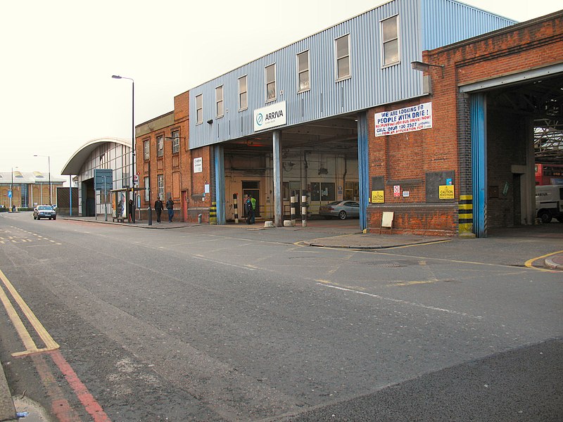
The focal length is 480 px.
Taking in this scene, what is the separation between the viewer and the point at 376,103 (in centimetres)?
1950

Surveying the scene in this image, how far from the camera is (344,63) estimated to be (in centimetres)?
2134

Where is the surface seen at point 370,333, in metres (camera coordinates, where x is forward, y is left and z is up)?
(5.59, -1.03, -1.42)

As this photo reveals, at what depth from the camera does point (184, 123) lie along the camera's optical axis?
35.2 metres

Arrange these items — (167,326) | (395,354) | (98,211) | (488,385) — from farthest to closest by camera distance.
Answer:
(98,211)
(167,326)
(395,354)
(488,385)

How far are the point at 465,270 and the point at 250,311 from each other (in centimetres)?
574

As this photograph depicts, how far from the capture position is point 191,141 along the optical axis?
1339 inches

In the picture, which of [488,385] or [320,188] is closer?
[488,385]

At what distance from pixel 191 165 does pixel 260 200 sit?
20.0 ft

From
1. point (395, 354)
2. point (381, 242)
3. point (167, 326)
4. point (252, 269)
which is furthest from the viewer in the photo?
point (381, 242)

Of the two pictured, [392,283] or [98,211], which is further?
[98,211]

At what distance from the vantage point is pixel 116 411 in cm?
367

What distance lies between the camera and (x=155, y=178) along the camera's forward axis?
4062 cm

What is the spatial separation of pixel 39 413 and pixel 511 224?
22.0 metres

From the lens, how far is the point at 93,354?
4977 mm

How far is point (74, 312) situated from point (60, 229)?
23.9 meters

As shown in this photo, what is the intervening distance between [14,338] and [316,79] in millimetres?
19393

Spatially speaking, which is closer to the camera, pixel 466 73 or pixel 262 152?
pixel 466 73

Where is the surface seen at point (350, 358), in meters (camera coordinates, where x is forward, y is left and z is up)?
(4.75, -0.68, -1.45)

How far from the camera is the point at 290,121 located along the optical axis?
2447 centimetres

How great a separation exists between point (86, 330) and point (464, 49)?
51.1 ft

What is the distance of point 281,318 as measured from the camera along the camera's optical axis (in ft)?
20.8

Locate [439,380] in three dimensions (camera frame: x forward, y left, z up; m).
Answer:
(4.15, -1.36, -1.46)
